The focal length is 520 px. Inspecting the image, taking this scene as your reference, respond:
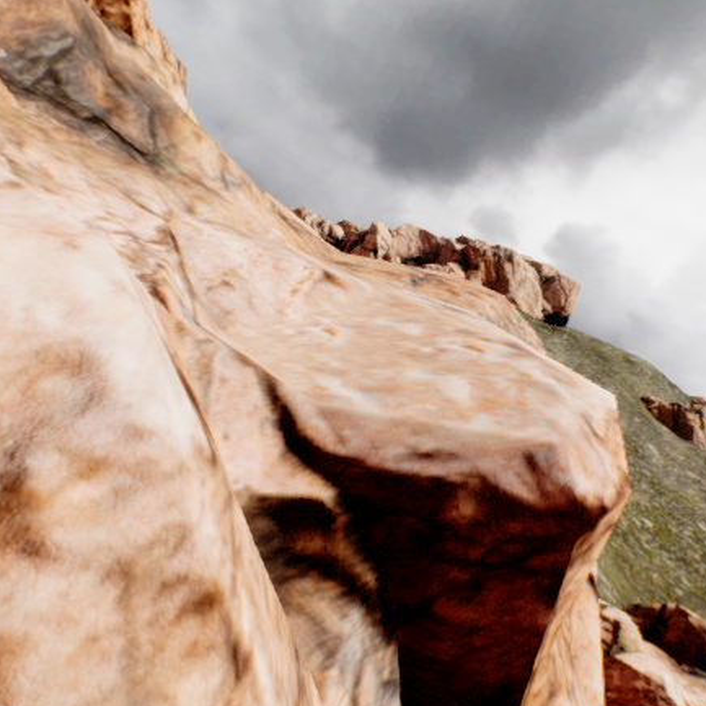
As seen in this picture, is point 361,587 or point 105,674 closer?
point 105,674

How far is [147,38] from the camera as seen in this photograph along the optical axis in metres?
27.1

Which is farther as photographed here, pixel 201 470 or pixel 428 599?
pixel 428 599

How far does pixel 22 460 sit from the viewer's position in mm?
2962

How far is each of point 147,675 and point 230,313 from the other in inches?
243

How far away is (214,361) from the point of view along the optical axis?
20.0 ft

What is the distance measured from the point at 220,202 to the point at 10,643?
11.3m

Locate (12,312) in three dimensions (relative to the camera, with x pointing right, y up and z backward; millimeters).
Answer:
(-1891, 249, -3123)

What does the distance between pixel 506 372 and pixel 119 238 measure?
18.8 feet

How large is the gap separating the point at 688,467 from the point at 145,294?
70444 millimetres

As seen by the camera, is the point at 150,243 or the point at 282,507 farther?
the point at 150,243

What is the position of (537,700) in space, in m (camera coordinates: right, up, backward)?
(2.55, -4.69, -7.33)

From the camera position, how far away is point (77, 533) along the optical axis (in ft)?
9.91

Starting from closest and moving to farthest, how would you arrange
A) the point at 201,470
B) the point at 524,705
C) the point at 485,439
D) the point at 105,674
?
1. the point at 105,674
2. the point at 201,470
3. the point at 485,439
4. the point at 524,705

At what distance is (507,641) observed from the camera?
6.41 metres

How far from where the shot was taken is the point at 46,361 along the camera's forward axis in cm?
316

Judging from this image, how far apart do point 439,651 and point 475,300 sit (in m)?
10.5

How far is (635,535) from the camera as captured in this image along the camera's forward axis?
41587 millimetres

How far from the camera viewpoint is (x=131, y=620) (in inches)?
120

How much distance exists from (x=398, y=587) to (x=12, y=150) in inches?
307

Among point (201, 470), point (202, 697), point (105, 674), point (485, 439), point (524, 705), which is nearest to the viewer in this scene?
point (105, 674)

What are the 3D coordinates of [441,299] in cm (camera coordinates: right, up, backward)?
(256, 158, -1459)

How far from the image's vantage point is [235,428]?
19.7ft
